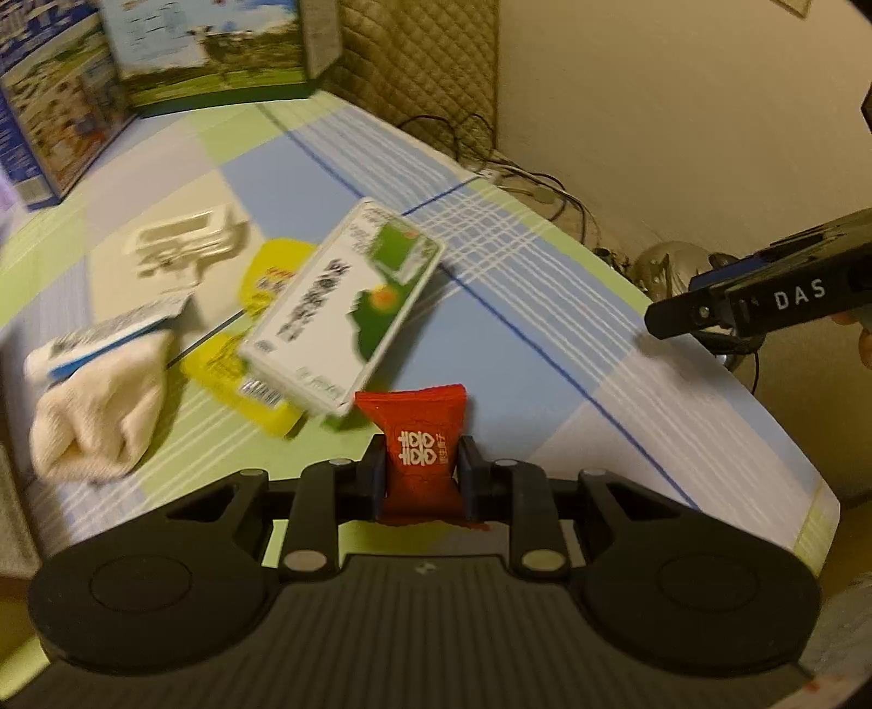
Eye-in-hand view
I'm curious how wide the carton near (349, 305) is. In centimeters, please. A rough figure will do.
Something like 5 cm.
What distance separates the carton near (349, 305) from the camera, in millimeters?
Around 184 mm.
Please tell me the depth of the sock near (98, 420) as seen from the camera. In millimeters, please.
Estimated at 150 mm.
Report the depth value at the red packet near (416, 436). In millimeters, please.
137 mm from the camera.
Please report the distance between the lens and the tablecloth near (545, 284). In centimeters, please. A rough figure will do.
Estimated at 24 cm.
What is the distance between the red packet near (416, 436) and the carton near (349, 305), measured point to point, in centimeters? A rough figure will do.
Roughly 8 cm in a straight line.
